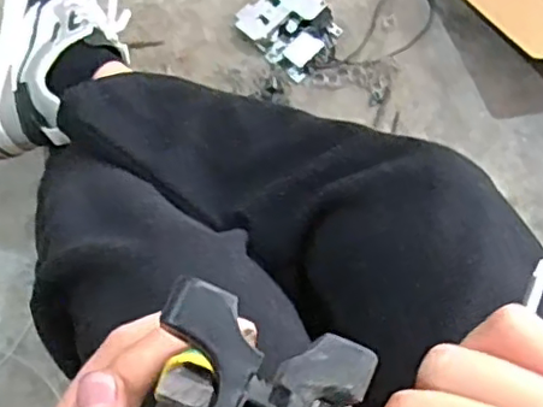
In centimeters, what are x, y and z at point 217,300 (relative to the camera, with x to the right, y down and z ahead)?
(-1.2, 2.2, 16.1)

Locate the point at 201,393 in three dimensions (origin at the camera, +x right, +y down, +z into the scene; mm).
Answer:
(-16, 43, 160)

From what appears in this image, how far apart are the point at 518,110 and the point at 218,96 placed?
468 mm

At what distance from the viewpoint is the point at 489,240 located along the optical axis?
1.272ft

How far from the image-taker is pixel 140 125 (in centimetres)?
56.9

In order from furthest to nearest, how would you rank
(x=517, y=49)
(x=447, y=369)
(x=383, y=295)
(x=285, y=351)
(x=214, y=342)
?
(x=517, y=49), (x=383, y=295), (x=285, y=351), (x=447, y=369), (x=214, y=342)

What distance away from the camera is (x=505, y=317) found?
0.18m

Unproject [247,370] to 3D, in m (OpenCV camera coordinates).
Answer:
(-0.005, 0.037, 0.158)

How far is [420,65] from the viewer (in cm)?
89.9

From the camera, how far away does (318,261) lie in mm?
418

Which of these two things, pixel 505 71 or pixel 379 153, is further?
pixel 505 71

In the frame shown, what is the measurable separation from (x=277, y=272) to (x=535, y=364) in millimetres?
258

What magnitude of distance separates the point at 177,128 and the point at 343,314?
0.23m

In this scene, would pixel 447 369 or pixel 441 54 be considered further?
pixel 441 54

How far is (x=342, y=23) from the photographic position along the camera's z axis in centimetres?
89.6

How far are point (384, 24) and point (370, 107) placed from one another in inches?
4.46

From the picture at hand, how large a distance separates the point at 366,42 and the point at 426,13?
0.324 ft

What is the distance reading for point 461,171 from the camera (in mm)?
408

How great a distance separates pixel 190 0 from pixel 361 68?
9.80 inches

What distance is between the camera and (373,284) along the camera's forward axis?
0.40m

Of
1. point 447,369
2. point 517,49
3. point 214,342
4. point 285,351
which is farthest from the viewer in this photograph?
point 517,49

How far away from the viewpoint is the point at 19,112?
0.68 metres
